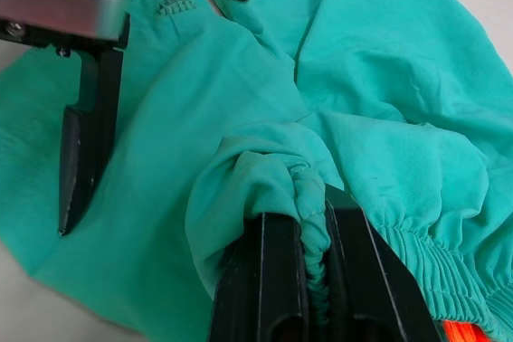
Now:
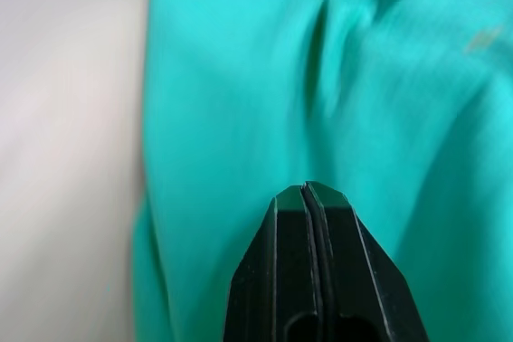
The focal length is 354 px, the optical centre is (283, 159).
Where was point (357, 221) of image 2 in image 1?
on the gripper
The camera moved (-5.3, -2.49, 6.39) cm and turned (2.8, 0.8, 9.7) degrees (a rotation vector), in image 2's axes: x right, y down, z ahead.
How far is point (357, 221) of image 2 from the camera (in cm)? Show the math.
Match in image 1: it moves with the camera, so can't triangulate
Depth by eye ≈ 7.4 cm
